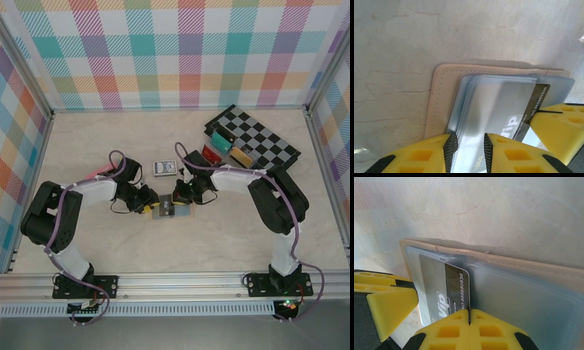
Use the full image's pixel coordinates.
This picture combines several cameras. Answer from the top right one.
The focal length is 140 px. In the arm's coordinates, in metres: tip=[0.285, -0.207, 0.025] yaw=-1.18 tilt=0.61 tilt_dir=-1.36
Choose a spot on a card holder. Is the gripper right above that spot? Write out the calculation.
Card holder: pixel (443, 86)
Where the gripper would land: (466, 138)
Offset right in the picture ≈ -0.009 m
Offset up in the picture ≈ 0.039 m
Picture right, in the arm's axes = (cos(yaw), sin(yaw)) = (cos(-1.18), sin(-1.18)) = (0.381, -0.925)
Picture up, in the arm's axes = (-sin(yaw), cos(yaw)) = (0.925, 0.381)
Move = offset right × picture right + offset up × picture up = -0.009 × (0.381, -0.925) + 0.039 × (0.925, 0.381) = (0.033, 0.023) m
New position = tip + move = (0.285, -0.207) + (0.033, 0.023) = (0.318, -0.184) m
Distance to move = √(0.033² + 0.023²) = 0.040 m
Lined up (within 0.02 m)? 0.040 ≥ 0.02, so no
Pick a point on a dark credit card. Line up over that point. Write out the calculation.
Dark credit card: pixel (538, 98)
Where the gripper would land: (466, 138)
Offset right in the picture ≈ 0.069 m
Offset up in the picture ≈ 0.007 m
Picture right, in the arm's axes = (cos(yaw), sin(yaw)) = (cos(-1.18), sin(-1.18)) = (0.381, -0.925)
Picture up, in the arm's axes = (-sin(yaw), cos(yaw)) = (0.925, 0.381)
Move = offset right × picture right + offset up × picture up = 0.069 × (0.381, -0.925) + 0.007 × (0.925, 0.381) = (0.033, -0.061) m
New position = tip + move = (0.285, -0.207) + (0.033, -0.061) = (0.318, -0.268) m
Distance to move = √(0.033² + (-0.061)²) = 0.069 m
Already lined up (within 0.02 m)? 0.069 ≥ 0.02, so no
